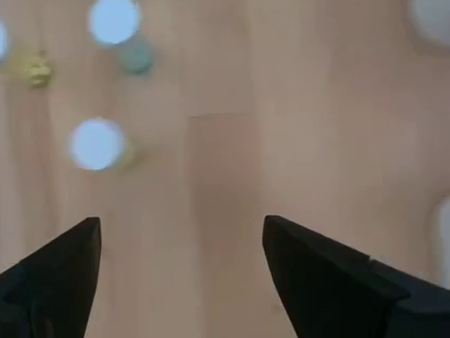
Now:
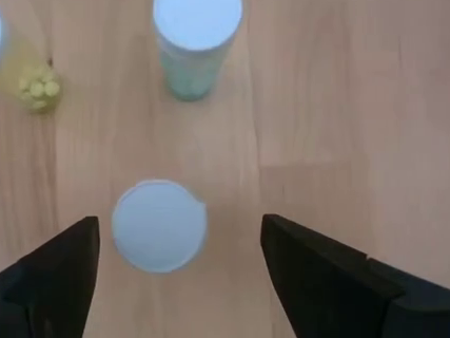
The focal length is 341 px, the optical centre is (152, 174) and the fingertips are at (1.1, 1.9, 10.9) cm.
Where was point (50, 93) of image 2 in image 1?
[43, 73]
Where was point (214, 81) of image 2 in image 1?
[151, 58]
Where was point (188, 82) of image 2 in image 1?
[126, 62]
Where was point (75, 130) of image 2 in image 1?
[62, 98]
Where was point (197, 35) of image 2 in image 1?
[114, 34]
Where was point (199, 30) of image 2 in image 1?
[116, 31]
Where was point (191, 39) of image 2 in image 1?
[112, 37]
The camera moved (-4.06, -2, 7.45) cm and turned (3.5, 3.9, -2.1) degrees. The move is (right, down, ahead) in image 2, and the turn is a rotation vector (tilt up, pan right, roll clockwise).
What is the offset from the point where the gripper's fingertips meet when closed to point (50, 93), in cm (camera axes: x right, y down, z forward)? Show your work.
Same point in image 1: (43, 73)
Lens distortion: small
Corrected for the turn = (43, 73) rotated by (-3.5, -3.9, 2.1) degrees = (22, 89)
Disparity in x = 22 - 50 = -28 px
Pixels from centre = 22 - 152 = -130 px
Depth = (focal length * move right - pixels from centre * move ahead) / disparity = (341 * (-4.06) - (-130) * 7.45) / (-28) = (-1384.46 - (-968.5)) / (-28) = -415.96 / (-28) = 14.9 cm
Right of the camera = (x - centre x) * depth / focal length = (50 - 152) * 14.9 / 341 = -4.5 cm
Down from the camera = (y - centre y) * depth / focal length = (93 - 174) * 14.9 / 341 = -3.5 cm
From the fingertips = (right, down, depth) - fingertips = (-4.5, -3.5, 14.9) - (1.1, 1.9, 10.9) = (-5.6, -5.4, 4.0) cm
Between the fingers? no
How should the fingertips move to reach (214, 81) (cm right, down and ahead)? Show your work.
Same point in image 1: (151, 58)
Lens distortion: small
Corrected for the turn = (151, 58) rotated by (-3.5, -3.9, 2.1) degrees = (132, 80)
Disparity in x = 132 - 214 = -82 px
Pixels from centre = 132 - 152 = -20 px
Depth = (focal length * move right - pixels from centre * move ahead) / disparity = (341 * (-4.06) - (-20) * 7.45) / (-82) = (-1384.46 - (-149)) / (-82) = -1235.46 / (-82) = 15.1 cm
Right of the camera = (x - centre x) * depth / focal length = (214 - 152) * 15.1 / 341 = 2.7 cm
Down from the camera = (y - centre y) * depth / focal length = (81 - 174) * 15.1 / 341 = -4.1 cm
From the fingertips = (right, down, depth) - fingertips = (2.7, -4.1, 15.1) - (1.1, 1.9, 10.9) = (1.6, -6.0, 4.2) cm
Between the fingers? no
